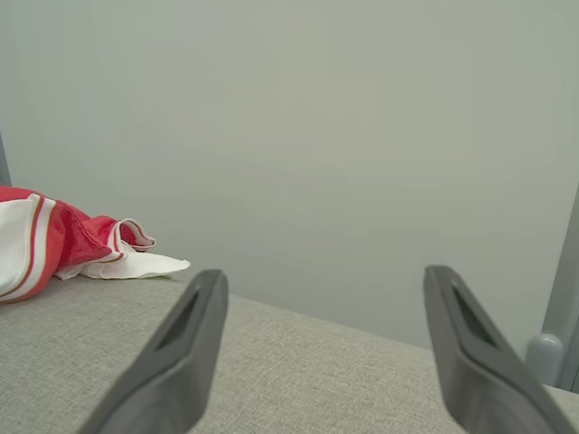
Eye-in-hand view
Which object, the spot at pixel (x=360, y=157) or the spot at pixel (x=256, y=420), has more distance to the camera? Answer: the spot at pixel (x=360, y=157)
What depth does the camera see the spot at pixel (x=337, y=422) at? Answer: 10 in
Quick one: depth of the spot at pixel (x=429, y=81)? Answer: 22 in
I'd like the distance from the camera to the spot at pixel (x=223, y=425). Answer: 10 in
